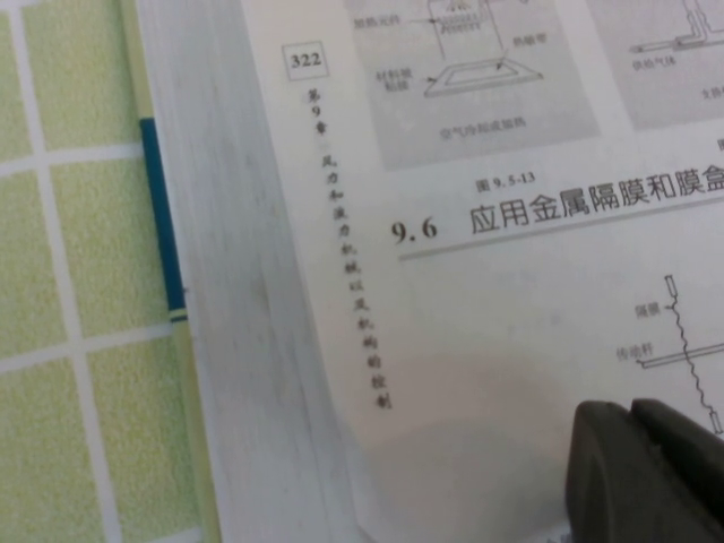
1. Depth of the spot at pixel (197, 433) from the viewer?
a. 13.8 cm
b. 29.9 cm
a
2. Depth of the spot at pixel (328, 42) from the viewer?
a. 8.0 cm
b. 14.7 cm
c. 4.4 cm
b
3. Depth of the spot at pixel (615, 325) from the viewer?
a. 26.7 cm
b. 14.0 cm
b
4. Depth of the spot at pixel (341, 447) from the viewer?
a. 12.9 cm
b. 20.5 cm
a
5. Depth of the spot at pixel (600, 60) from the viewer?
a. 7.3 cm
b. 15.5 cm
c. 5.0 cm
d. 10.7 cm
b
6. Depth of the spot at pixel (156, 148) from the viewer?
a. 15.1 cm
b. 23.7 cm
a
